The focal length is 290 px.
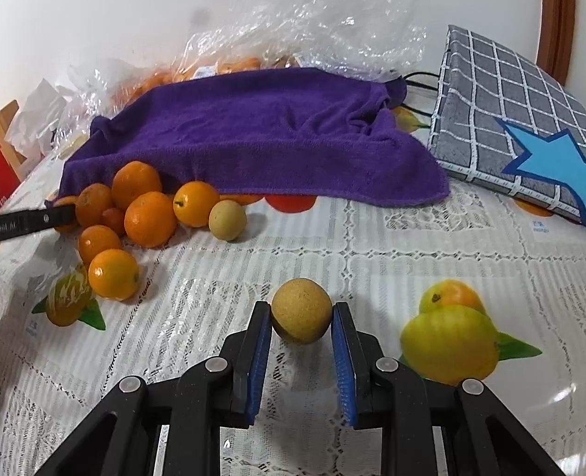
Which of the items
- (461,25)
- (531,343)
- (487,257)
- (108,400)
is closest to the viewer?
(108,400)

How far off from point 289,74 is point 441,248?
29.1 centimetres

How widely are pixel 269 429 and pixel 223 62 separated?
48.6cm

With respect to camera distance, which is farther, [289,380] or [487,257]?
[487,257]

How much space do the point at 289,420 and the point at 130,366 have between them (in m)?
0.090

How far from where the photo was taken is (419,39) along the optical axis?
26.2 centimetres

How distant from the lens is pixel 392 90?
0.279 m

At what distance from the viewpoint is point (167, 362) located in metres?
0.128

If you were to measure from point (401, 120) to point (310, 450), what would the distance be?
308mm

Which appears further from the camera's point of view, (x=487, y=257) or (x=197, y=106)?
(x=197, y=106)

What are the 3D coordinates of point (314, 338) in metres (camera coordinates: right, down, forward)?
(0.008, 0.040, 0.109)

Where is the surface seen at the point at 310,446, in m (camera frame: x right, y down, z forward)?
(0.007, 0.087, 0.096)

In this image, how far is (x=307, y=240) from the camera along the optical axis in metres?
0.178

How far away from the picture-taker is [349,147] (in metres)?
0.179

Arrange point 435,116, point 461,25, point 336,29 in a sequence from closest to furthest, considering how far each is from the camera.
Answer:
point 435,116 < point 336,29 < point 461,25

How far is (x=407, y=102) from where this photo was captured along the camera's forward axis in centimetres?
30.9

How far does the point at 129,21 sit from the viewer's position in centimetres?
41.7

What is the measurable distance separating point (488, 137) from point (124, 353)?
1.081 ft

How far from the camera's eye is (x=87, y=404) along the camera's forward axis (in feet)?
0.359

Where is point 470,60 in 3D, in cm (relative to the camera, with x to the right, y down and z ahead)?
(22.8, -23.1, 26.4)

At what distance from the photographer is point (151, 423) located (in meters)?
0.059

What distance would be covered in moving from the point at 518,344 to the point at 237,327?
0.498ft

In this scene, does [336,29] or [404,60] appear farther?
[336,29]
